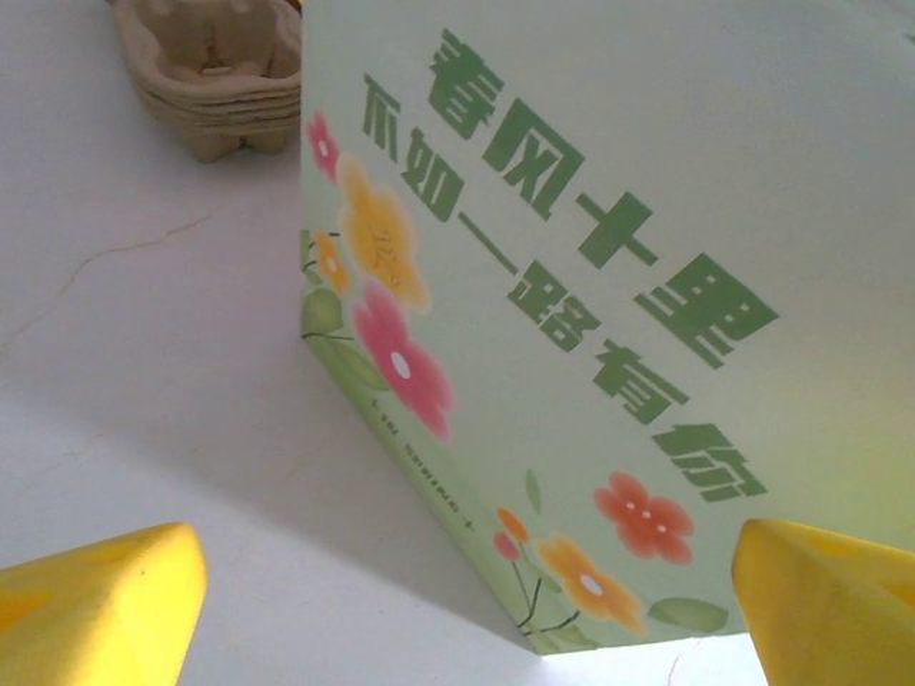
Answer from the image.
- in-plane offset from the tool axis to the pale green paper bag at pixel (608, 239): 27 mm right, 43 mm up
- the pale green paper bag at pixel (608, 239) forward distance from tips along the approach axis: 37 mm
